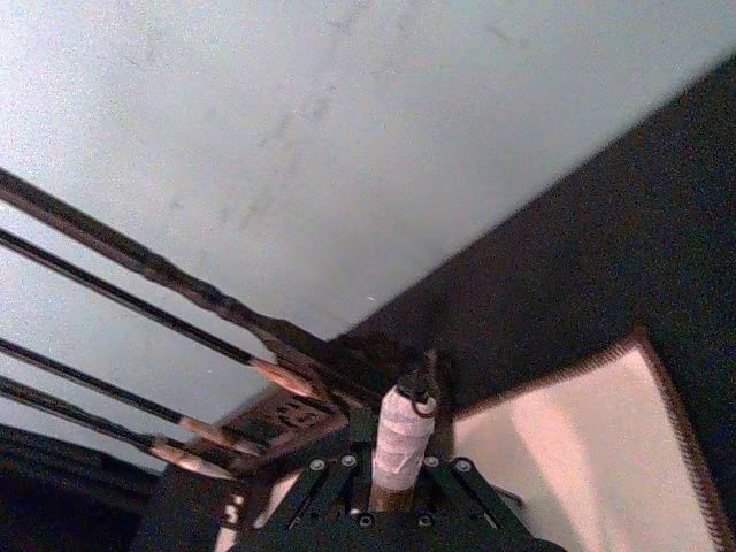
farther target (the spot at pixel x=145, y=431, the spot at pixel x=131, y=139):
The spot at pixel x=145, y=431
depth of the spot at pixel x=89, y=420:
14.3 inches
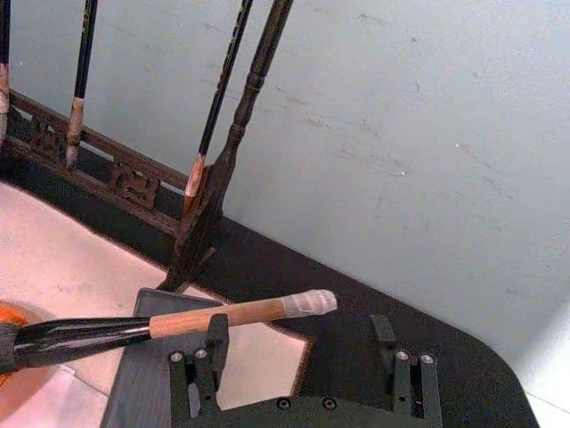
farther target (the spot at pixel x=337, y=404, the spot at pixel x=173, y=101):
The spot at pixel x=173, y=101
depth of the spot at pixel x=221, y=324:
6.0 inches
